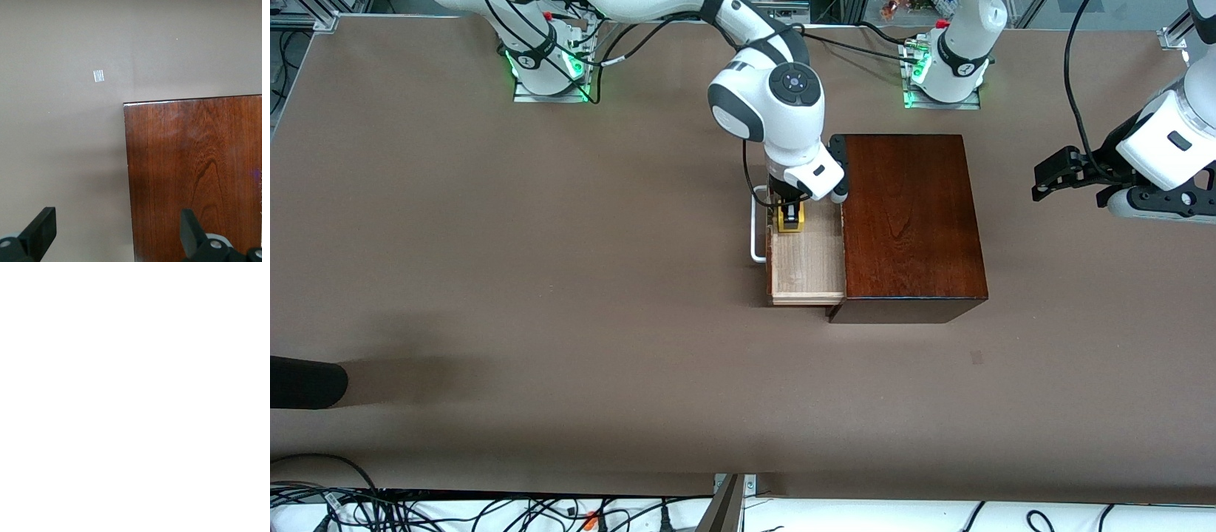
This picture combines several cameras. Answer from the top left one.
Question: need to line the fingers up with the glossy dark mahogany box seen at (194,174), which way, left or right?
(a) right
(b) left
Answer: a

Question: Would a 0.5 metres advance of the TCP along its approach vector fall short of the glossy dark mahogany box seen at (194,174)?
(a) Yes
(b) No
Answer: b

